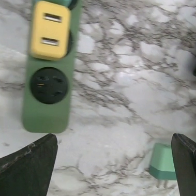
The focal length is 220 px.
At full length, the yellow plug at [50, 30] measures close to 0.043 m.
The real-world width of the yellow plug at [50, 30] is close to 0.028 m.
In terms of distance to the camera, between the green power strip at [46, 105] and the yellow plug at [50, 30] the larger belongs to the green power strip.
